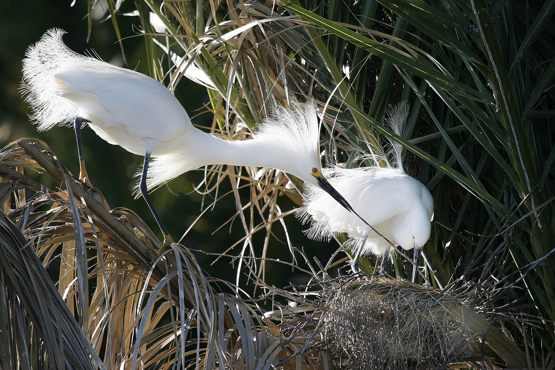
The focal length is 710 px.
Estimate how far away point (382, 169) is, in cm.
141.7
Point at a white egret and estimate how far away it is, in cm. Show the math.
Position in the image: (158, 122)
Edge pixels: (24, 80), (348, 204)
Size in pixels = sqrt((348 - 24)^2 + (204 - 80)^2) = 347 px
Physical size: about 57.0 cm
Depth = focal length * physical size / size in pixels = 710 * 57.0 / 347 = 116.6 cm
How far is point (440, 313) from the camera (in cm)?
104.0
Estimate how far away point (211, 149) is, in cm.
121.3
